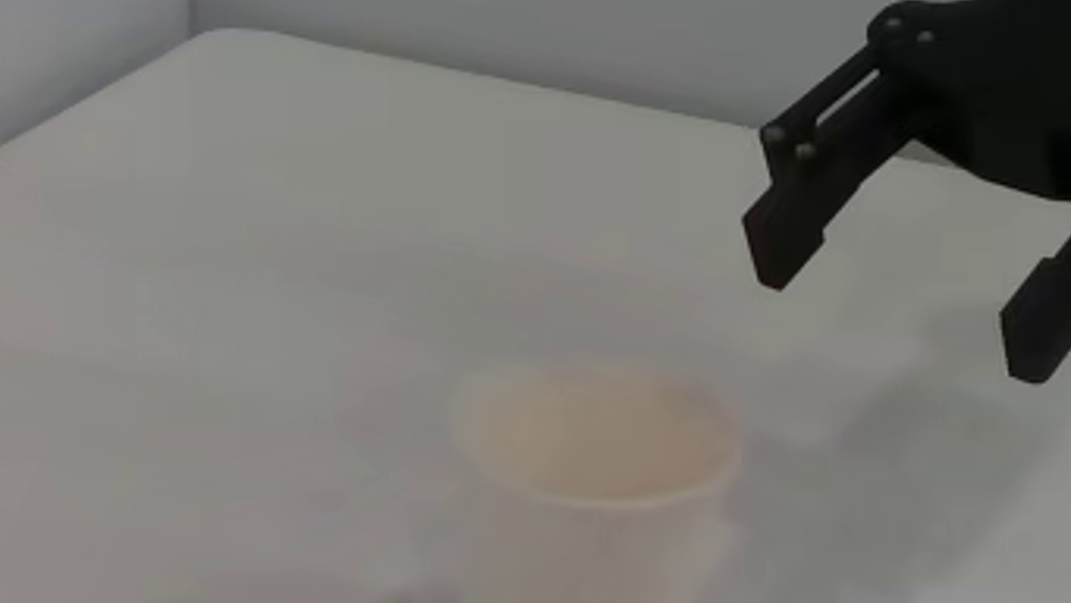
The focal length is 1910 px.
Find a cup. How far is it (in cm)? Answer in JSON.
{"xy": [588, 557], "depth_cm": 44.6}
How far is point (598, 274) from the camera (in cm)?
75.3
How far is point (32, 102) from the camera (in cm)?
82.4
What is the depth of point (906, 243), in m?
0.832
